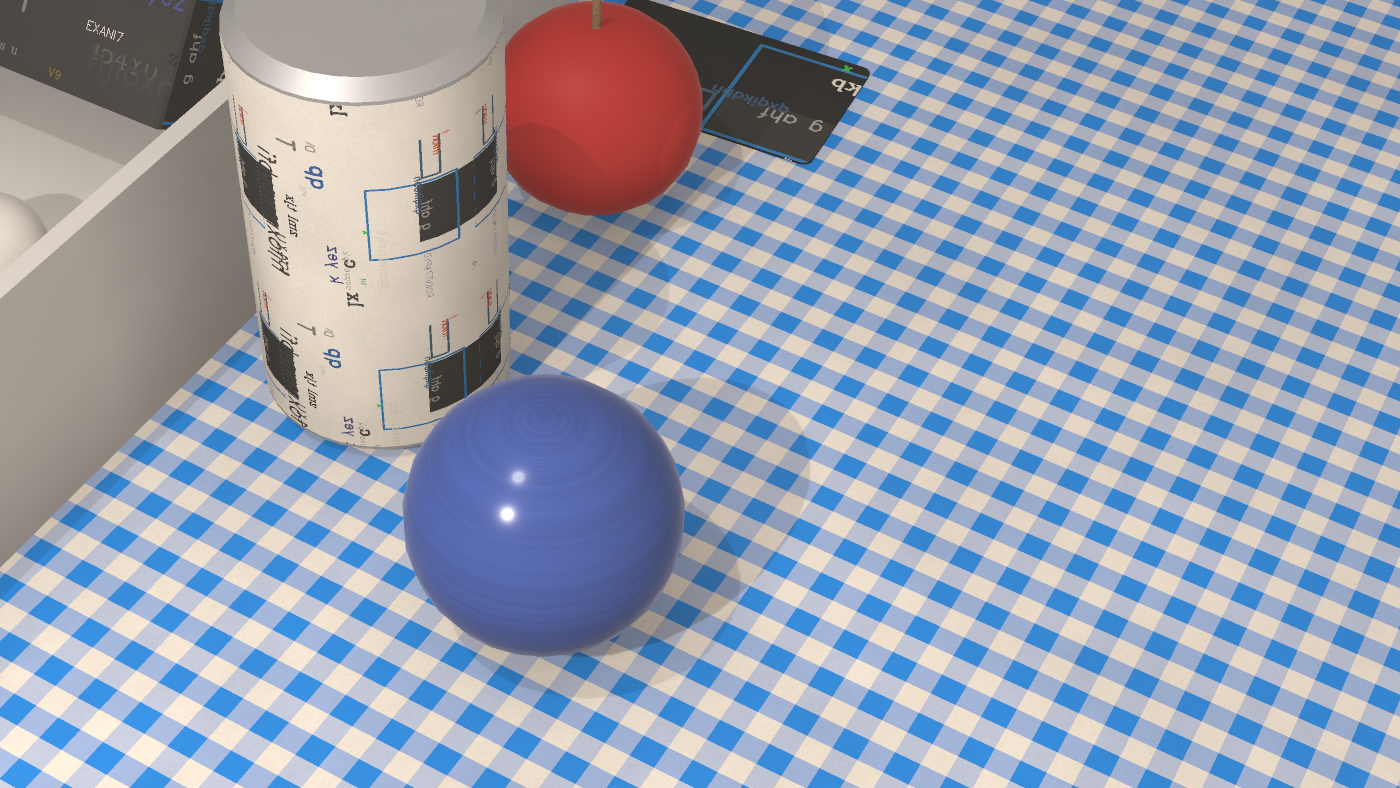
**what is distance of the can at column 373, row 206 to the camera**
19.9 in

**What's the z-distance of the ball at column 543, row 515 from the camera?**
18.8 in

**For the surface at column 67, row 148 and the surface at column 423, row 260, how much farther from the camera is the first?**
4.8 in

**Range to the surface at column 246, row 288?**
23.3 in

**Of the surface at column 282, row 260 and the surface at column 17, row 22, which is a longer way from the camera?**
the surface at column 17, row 22

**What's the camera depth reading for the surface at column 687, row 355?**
23.6 in

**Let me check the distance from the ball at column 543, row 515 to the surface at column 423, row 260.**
3.1 in

